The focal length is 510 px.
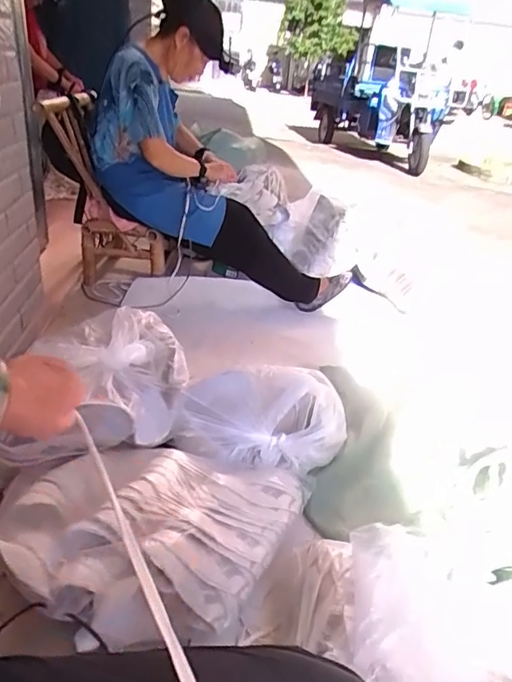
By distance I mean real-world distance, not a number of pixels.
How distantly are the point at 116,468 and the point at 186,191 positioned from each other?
3.527ft

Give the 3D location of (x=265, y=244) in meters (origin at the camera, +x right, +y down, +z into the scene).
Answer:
(0.036, -0.350, 1.857)

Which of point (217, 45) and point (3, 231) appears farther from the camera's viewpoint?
point (217, 45)

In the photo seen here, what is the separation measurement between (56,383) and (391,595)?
507 millimetres

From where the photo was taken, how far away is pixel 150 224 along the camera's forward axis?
172.4 cm

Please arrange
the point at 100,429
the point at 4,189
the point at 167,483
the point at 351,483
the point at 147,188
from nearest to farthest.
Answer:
1. the point at 167,483
2. the point at 100,429
3. the point at 351,483
4. the point at 4,189
5. the point at 147,188

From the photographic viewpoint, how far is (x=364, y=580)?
2.238 ft

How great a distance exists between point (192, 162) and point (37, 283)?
0.613 m

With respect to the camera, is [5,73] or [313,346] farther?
[313,346]

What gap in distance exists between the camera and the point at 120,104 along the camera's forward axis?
60.05 inches

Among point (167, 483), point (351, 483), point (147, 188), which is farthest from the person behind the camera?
point (147, 188)

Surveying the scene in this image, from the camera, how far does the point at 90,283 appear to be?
6.068ft

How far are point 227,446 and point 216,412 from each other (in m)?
0.069

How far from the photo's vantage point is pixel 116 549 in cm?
71.6

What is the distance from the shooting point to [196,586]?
732 millimetres

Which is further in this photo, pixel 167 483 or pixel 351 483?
pixel 351 483

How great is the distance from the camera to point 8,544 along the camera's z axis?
693mm

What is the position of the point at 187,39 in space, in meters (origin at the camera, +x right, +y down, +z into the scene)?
(-0.204, -0.891, 1.515)

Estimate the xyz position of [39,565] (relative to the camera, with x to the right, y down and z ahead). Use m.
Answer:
(-0.284, 0.295, 0.674)

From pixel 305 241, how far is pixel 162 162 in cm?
70.1

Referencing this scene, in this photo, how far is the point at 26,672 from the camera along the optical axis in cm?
31.7

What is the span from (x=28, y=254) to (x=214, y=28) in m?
0.916

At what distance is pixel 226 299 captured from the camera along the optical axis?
1.810 meters
